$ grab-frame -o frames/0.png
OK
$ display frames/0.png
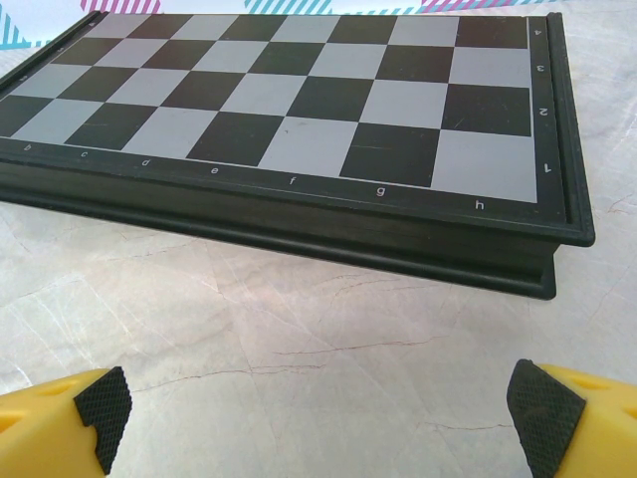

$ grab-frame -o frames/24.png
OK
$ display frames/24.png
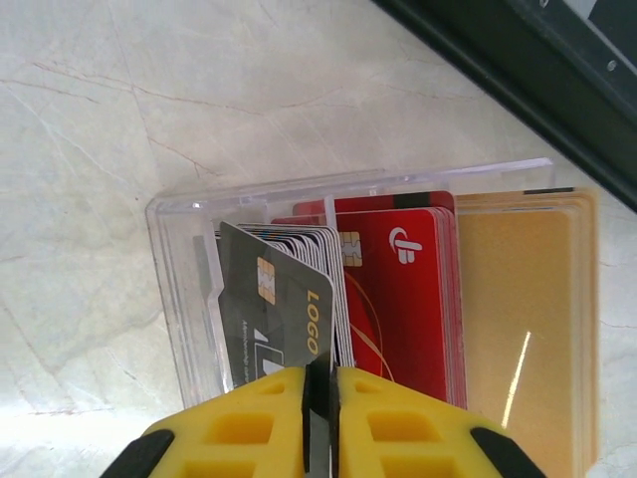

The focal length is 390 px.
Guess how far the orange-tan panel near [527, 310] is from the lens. Its depth is about 0.107 m.
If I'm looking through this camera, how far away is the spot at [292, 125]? 0.153 m.
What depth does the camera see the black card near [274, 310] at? The camera is 0.099 m from the black card near [274, 310].
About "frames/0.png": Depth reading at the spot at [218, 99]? Close to 0.224 m.
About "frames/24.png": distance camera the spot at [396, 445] Around 0.059 m.
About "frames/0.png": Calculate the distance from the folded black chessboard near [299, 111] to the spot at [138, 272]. It's about 0.120 m.
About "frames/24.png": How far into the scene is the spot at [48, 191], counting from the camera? Around 0.129 m.
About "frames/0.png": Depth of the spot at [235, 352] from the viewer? Roughly 0.172 m from the viewpoint.
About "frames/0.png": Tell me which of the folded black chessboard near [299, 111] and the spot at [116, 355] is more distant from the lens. It would be the folded black chessboard near [299, 111].
